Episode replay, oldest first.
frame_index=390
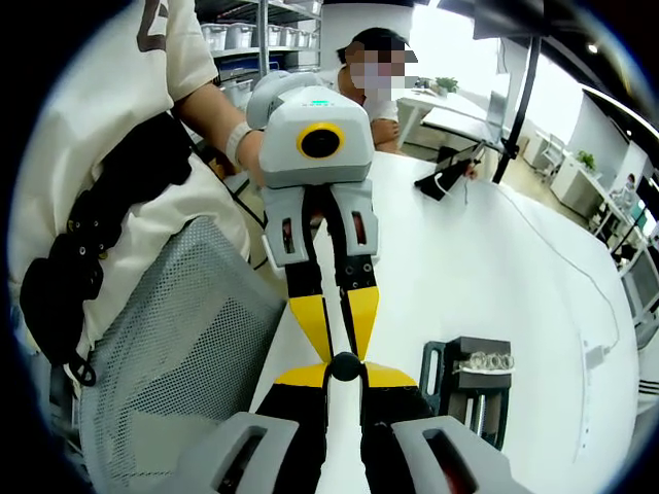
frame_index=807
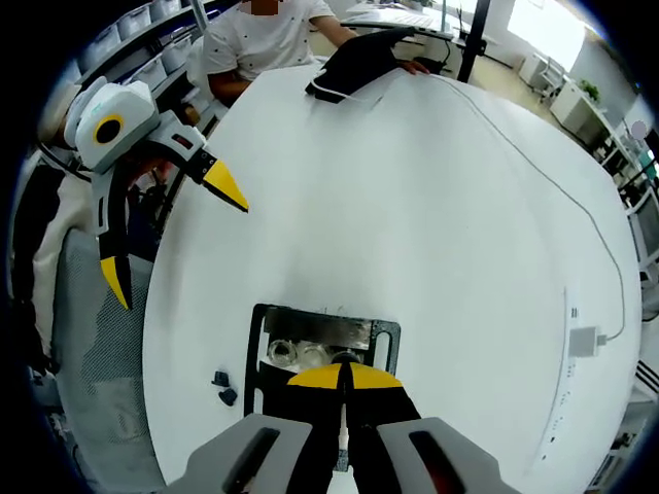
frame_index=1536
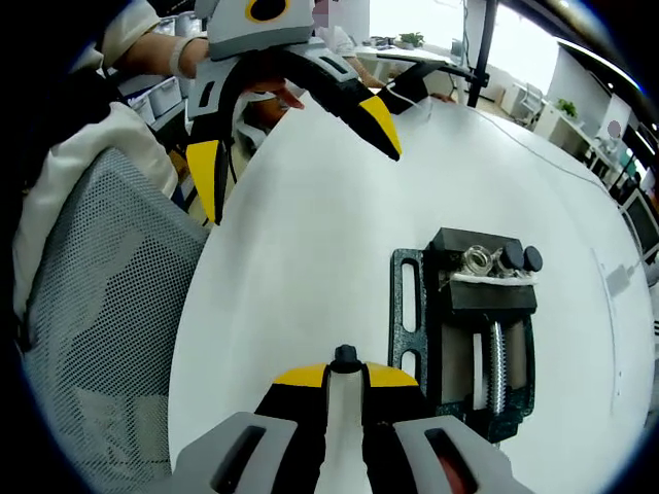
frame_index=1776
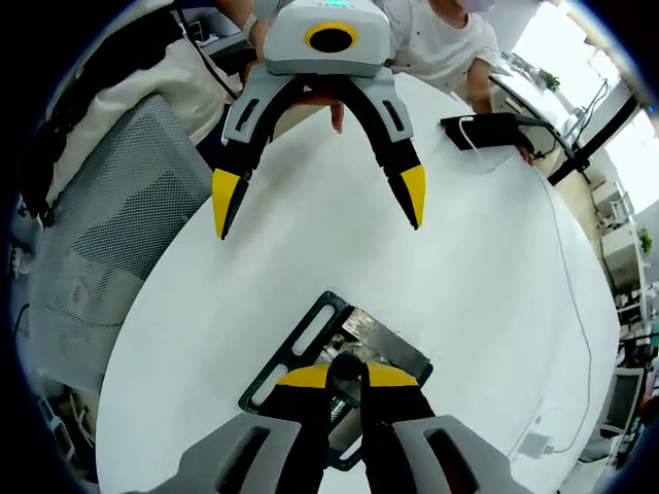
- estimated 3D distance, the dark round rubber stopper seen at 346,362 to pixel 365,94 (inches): 7.1
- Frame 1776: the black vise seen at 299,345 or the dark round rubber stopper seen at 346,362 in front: dark round rubber stopper
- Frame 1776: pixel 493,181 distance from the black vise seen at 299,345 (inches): 14.7
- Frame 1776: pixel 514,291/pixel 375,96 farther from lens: pixel 514,291
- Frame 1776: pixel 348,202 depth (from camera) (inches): 9.5
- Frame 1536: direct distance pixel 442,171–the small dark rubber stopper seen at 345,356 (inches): 9.7
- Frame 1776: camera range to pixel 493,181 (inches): 11.1
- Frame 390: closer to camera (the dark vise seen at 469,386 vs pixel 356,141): pixel 356,141
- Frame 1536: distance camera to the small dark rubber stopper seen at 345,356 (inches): 4.8
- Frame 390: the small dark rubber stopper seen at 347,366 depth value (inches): 4.6
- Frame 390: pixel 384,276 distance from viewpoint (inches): 12.2
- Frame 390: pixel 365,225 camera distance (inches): 5.9
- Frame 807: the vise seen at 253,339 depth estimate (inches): 7.4
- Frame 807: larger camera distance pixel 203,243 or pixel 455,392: pixel 203,243
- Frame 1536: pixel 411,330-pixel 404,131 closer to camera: pixel 411,330
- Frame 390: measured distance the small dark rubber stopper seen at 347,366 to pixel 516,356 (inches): 11.4
